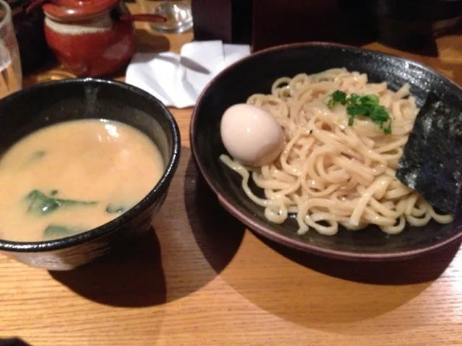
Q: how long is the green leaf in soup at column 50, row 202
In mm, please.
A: 51
